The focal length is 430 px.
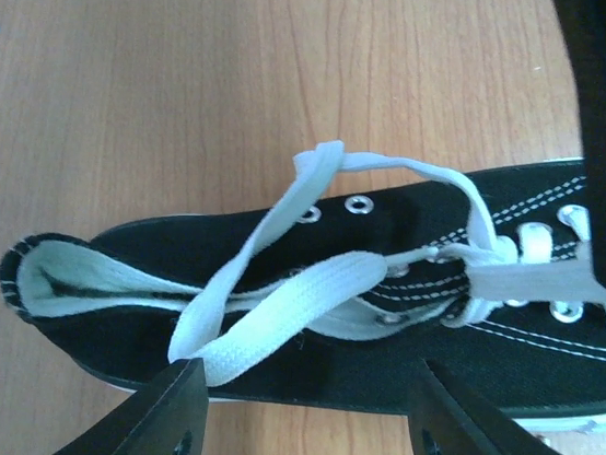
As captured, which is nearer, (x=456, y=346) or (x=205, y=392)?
(x=205, y=392)

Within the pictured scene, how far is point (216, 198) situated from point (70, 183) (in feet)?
0.21

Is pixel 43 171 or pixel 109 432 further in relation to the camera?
pixel 43 171

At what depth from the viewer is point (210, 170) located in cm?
18.5

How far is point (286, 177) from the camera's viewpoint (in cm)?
18.2

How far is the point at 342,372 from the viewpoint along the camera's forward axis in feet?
0.42

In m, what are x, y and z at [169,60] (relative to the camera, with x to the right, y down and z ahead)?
(-0.063, -0.078, 0.202)

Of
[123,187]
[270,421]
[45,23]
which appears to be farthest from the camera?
[45,23]

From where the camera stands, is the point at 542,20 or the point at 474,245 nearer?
the point at 474,245

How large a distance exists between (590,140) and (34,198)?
0.20m

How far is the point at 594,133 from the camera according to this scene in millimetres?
62

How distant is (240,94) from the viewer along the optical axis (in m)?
0.19

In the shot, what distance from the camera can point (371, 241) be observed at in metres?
0.13

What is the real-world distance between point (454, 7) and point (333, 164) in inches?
4.88

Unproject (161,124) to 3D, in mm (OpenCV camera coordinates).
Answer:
(-63, -46, 192)

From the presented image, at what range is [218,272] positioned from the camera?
12.0 centimetres

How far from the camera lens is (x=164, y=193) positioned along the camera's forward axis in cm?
18.2

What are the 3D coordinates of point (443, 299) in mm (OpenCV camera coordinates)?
(34, 18, 104)

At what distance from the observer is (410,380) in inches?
5.07

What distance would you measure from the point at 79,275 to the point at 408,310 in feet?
0.29

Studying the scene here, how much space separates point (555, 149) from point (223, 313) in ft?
0.51

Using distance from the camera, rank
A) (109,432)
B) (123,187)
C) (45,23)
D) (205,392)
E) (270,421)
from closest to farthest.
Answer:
(109,432)
(205,392)
(270,421)
(123,187)
(45,23)

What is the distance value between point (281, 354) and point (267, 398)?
1.6cm
